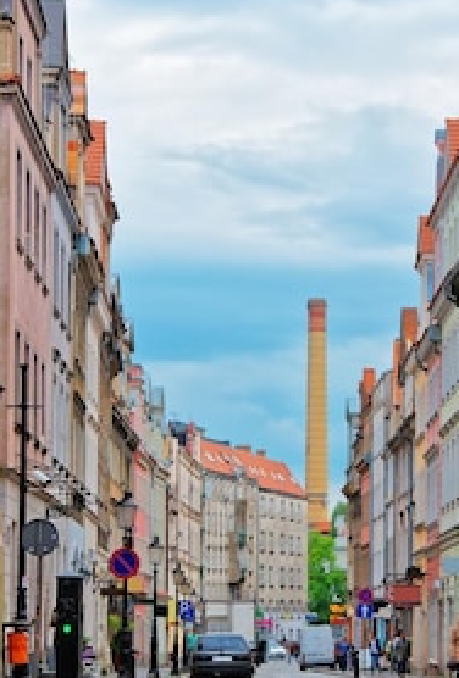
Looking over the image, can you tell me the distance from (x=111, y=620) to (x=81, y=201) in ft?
46.0

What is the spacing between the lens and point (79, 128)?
211 feet

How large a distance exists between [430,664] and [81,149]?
69.0ft

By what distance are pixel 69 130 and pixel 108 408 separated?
59.8ft

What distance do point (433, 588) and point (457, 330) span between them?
11.9 meters

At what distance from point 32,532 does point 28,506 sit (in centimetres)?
1491

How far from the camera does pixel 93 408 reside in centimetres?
7068

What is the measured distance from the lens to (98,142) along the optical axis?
72.5 meters

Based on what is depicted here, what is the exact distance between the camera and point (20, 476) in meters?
43.2

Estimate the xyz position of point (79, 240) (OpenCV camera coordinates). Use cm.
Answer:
(-433, -284, 6162)

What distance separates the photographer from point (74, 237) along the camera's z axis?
60.9m

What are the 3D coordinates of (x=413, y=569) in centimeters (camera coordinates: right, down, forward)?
(691, 863, 7925)

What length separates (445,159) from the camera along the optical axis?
233 ft

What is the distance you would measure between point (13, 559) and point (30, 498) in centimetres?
372

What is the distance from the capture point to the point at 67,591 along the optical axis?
32.1 m

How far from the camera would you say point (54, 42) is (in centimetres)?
5571

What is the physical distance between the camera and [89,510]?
67.5 meters

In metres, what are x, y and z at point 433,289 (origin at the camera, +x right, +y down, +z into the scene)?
(7.36, -1.80, 77.00)
